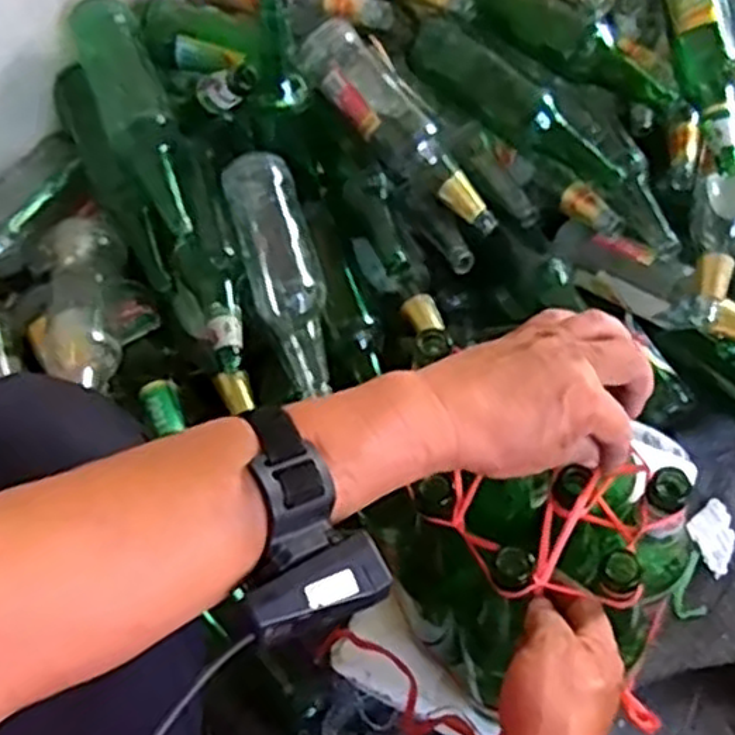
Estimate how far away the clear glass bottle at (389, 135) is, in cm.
89.6
